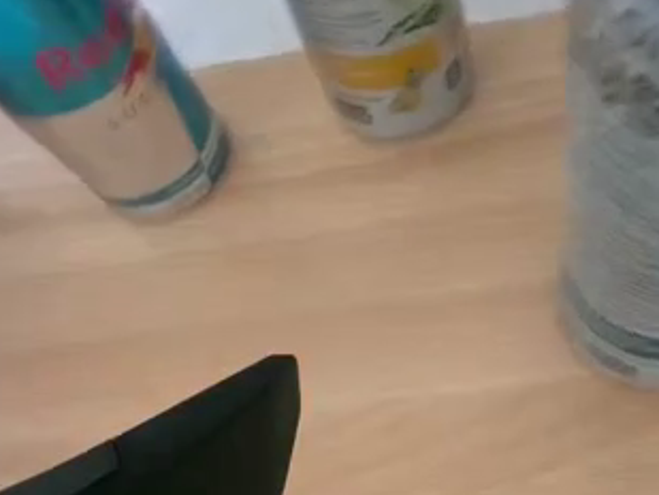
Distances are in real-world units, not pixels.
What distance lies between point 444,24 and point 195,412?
17.0 cm

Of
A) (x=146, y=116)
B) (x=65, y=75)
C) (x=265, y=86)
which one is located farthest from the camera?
(x=265, y=86)

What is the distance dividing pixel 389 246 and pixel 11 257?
0.14 metres

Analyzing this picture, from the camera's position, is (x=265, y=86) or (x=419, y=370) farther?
(x=265, y=86)

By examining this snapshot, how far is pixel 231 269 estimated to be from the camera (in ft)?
0.84

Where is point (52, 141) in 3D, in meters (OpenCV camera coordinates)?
(-0.083, -0.032, 0.230)

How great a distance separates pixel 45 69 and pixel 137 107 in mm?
31

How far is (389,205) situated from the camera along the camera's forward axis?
0.25 meters

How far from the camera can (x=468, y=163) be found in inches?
9.73

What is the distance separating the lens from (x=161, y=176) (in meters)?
0.25

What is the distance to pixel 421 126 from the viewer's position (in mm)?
251

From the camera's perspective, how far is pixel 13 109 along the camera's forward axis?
0.710 ft

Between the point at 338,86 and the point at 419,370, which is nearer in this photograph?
the point at 419,370

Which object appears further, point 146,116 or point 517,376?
point 146,116

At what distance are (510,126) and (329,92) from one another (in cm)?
6.7

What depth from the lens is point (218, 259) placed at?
0.26m

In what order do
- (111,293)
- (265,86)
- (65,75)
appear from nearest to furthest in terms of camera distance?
(65,75) < (111,293) < (265,86)

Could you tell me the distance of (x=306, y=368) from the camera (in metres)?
0.23

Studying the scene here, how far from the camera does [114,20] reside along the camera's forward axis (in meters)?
0.21

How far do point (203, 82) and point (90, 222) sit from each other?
0.07 m

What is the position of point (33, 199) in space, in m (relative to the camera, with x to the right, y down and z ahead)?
(-0.114, -0.019, 0.295)

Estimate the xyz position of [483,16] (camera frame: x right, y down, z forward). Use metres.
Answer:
(0.077, -0.115, 0.338)

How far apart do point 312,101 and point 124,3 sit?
0.285ft
